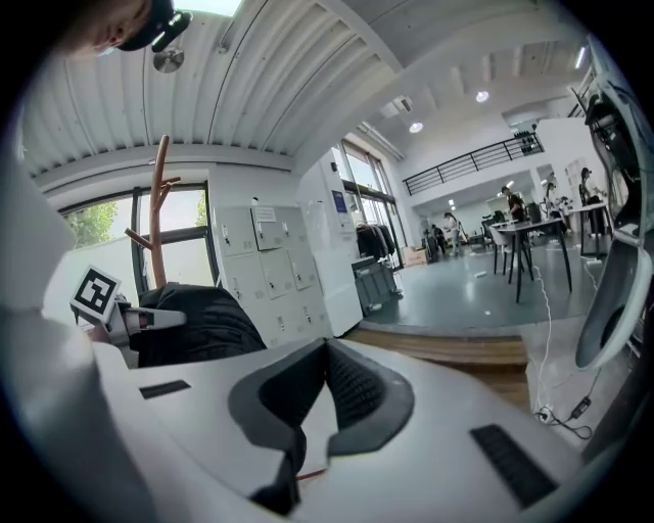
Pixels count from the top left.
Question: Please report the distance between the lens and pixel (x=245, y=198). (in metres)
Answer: 1.70

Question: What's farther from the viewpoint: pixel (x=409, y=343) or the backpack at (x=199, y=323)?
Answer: pixel (x=409, y=343)

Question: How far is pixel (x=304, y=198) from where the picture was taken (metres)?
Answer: 2.30

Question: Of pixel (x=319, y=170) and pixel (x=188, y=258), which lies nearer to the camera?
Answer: pixel (x=188, y=258)

